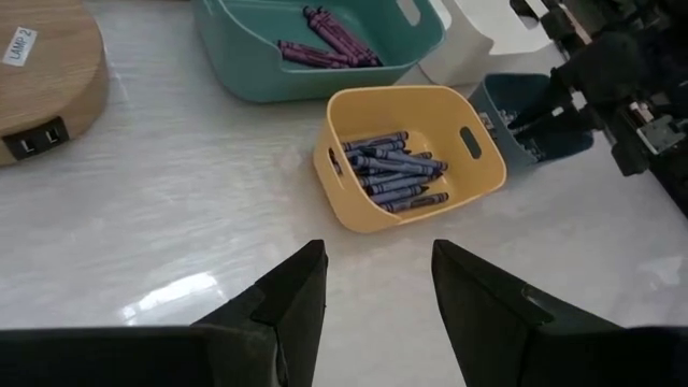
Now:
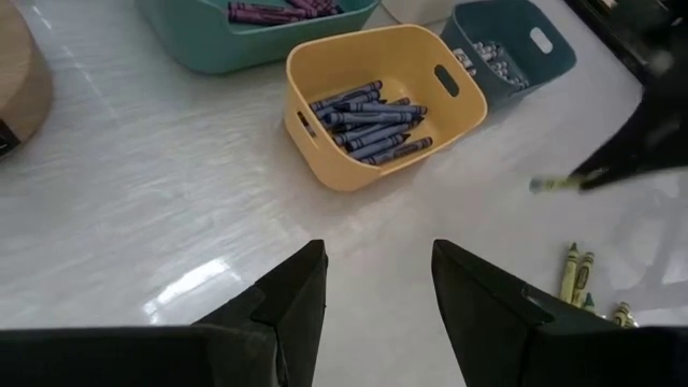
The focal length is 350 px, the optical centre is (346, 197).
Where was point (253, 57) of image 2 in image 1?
[294, 93]
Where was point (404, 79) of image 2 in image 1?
[430, 134]
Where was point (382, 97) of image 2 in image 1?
[406, 147]
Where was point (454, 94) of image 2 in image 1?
[475, 156]
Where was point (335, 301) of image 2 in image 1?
[335, 341]
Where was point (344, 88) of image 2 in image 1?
[373, 134]
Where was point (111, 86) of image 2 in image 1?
[160, 99]
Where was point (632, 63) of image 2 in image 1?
[643, 151]
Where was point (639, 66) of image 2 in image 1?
[650, 154]
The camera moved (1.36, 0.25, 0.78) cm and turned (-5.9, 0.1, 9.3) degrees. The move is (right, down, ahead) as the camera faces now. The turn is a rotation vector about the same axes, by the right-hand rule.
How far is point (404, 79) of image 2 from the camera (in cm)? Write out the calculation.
In image 1: (430, 134)
Lens distortion: small
With the camera's turn undone = (430, 134) rotated by (5.9, -0.1, -9.3) degrees = (417, 83)
Parallax in x = 417 - 404 = 13 px
Pixels from centre = 417 - 346 = 71 px
Depth = (focal length * move right - pixels from centre * move ahead) / parallax = (350 * 1.36 - 71 * 0.78) / 13 = (476 - 55.38) / 13 = 420.62 / 13 = 32.4 cm
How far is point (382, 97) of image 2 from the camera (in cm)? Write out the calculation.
In image 1: (406, 147)
Lens distortion: small
With the camera's turn undone = (406, 147) rotated by (5.9, -0.1, -9.3) degrees = (395, 100)
Parallax in x = 395 - 382 = 13 px
Pixels from centre = 395 - 346 = 49 px
Depth = (focal length * move right - pixels from centre * move ahead) / parallax = (350 * 1.36 - 49 * 0.78) / 13 = (476 - 38.22) / 13 = 437.78 / 13 = 33.7 cm
